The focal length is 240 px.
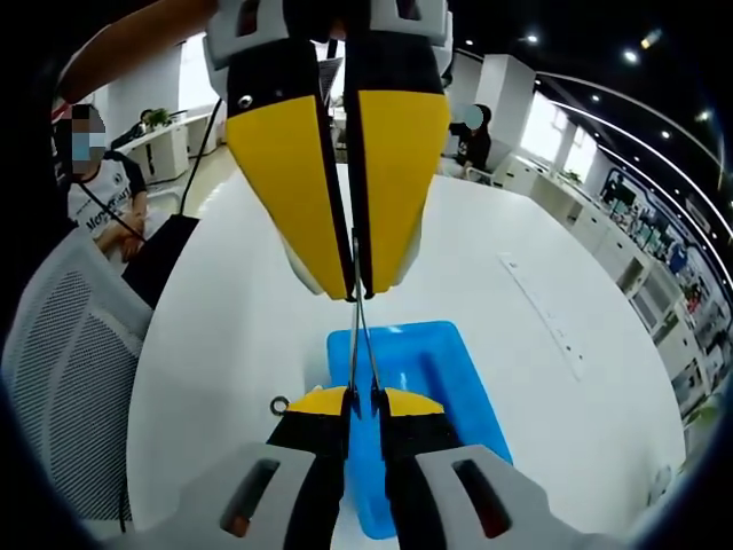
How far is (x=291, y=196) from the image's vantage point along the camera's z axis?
0.153 feet

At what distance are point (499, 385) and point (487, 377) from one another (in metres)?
0.020

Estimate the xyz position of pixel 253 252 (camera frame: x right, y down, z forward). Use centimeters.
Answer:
(-17.0, -4.1, 33.1)

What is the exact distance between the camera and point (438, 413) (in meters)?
0.079

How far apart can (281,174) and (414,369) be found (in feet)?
0.759

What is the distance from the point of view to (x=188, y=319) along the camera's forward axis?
228 mm

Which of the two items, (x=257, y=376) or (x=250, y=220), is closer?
(x=257, y=376)

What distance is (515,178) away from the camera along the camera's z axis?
2.679m

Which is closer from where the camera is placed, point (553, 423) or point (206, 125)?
point (553, 423)

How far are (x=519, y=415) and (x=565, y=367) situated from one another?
13.5 centimetres

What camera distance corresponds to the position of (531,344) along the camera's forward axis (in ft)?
0.924

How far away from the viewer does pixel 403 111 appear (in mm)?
42

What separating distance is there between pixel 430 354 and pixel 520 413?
13.5cm

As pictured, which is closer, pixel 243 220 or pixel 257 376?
pixel 257 376

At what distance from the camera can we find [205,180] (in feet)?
7.361

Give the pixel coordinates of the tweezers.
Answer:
(357, 321)

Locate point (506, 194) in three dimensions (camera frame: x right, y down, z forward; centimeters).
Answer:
(55.8, -34.7, 81.7)

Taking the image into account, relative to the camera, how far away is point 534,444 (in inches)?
6.87
